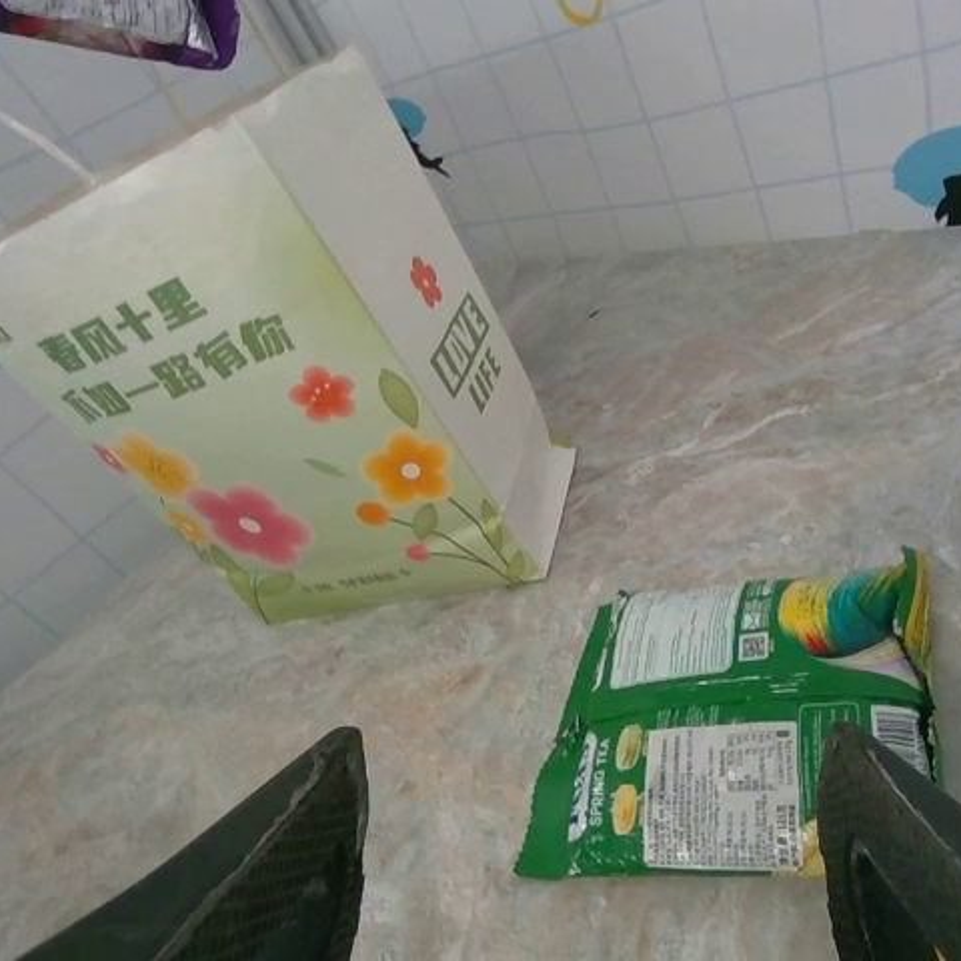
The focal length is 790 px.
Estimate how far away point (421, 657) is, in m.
0.431
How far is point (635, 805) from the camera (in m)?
0.294
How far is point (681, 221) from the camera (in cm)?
69.1
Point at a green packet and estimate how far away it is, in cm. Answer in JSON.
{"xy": [731, 729], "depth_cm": 29.0}
